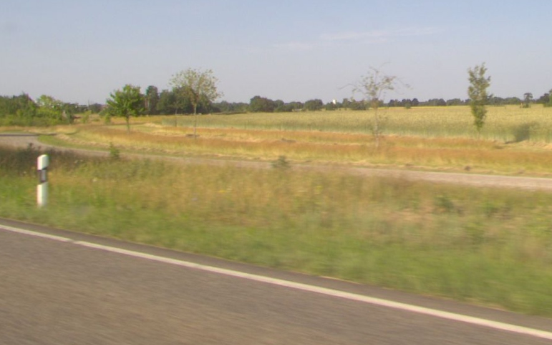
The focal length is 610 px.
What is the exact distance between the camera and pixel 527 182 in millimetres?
15222

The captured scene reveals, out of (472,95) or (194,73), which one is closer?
(472,95)

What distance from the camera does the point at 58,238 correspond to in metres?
8.89

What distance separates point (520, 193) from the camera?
44.3 ft

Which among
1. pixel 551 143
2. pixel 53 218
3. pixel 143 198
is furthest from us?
pixel 551 143

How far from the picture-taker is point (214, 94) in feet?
126

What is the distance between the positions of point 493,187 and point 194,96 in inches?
1058

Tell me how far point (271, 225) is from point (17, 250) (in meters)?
3.58

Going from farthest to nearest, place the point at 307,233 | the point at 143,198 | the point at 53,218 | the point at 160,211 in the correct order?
1. the point at 143,198
2. the point at 160,211
3. the point at 53,218
4. the point at 307,233

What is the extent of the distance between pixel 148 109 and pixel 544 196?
4551 cm

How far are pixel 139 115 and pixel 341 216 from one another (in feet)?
149

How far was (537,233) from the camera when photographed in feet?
26.3

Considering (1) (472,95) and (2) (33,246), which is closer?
(2) (33,246)

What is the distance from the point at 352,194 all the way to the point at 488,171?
896 centimetres

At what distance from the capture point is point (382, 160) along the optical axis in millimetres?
25435

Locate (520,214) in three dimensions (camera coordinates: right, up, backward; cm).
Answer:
(453, -79, -1089)

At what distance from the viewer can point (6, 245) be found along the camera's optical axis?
336 inches

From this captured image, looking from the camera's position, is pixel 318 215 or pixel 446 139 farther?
pixel 446 139

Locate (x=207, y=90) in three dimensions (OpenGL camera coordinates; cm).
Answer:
(-401, 479, -3800)

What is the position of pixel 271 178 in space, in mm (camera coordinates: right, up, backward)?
(-56, -115, -13841)

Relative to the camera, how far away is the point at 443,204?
36.7 feet

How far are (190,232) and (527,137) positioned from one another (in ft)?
110

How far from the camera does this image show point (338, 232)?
30.4 feet
